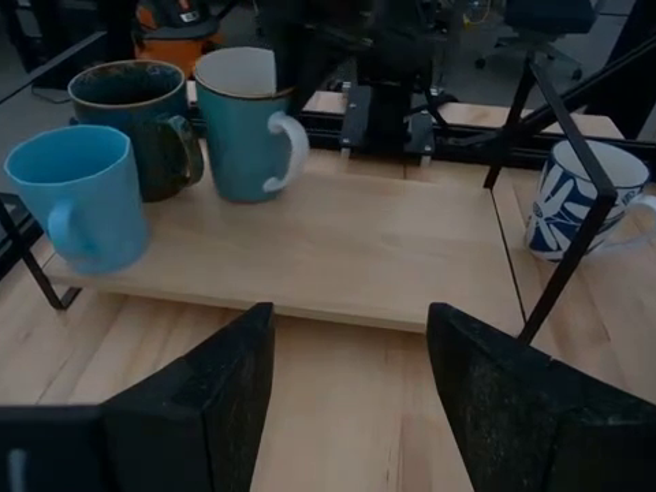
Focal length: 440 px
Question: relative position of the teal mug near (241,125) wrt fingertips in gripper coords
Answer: Left by 7.6 cm / up by 2.8 cm / forward by 28.7 cm

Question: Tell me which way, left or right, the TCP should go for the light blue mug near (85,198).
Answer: Left

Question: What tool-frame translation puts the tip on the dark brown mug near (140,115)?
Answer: Left by 15.7 cm / up by 3.7 cm / forward by 27.8 cm

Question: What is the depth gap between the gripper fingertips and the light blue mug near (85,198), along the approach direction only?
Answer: Around 21.0 cm

